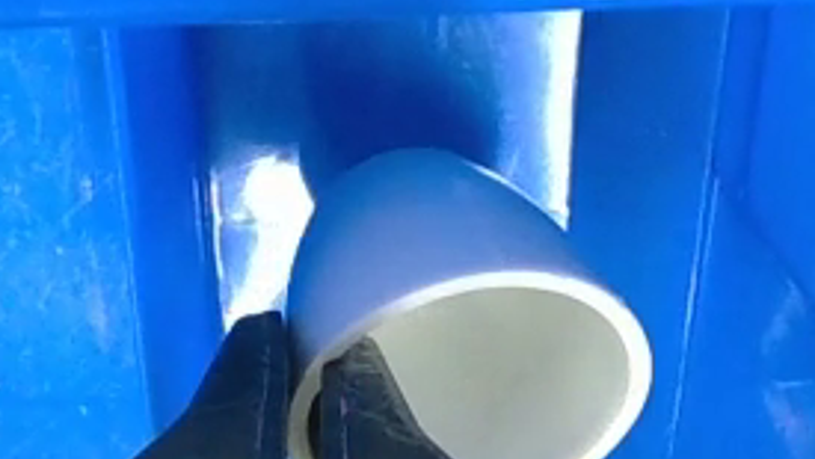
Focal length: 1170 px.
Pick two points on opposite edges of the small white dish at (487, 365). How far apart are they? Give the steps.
Real size ~ 4.2 cm
Edges: (290, 316), (647, 343)
Apparent size = sqrt((647 - 290)**2 + (343 - 316)**2) = 358 px
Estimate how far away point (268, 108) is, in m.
0.17
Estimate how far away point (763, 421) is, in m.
0.17
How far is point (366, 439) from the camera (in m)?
0.10
